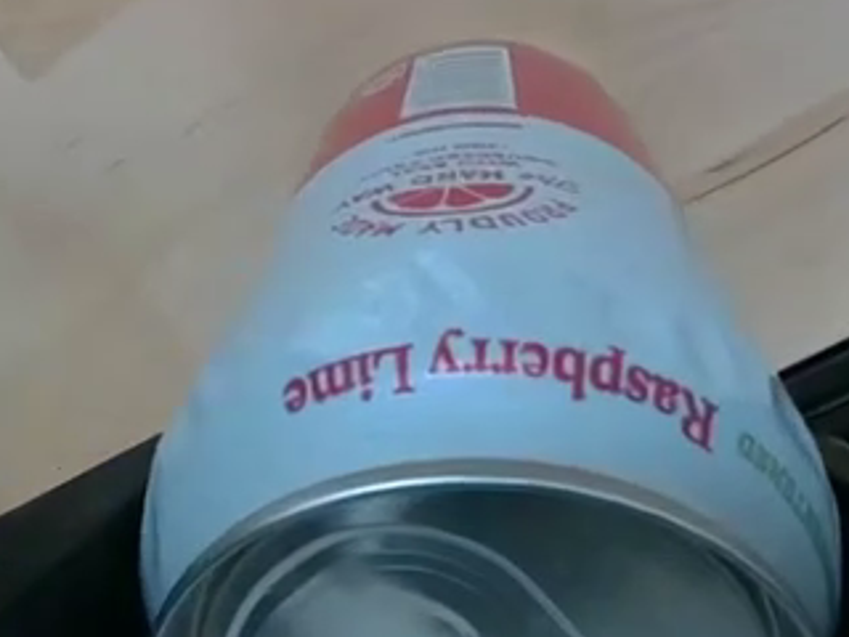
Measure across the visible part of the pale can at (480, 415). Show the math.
Real span ≈ 5.8 cm
Edge pixels: (179, 415), (799, 415)
Apparent span = 799 − 179 = 620 px
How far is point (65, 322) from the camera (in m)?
0.206
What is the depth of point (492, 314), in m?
0.072
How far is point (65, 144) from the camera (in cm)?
18.5
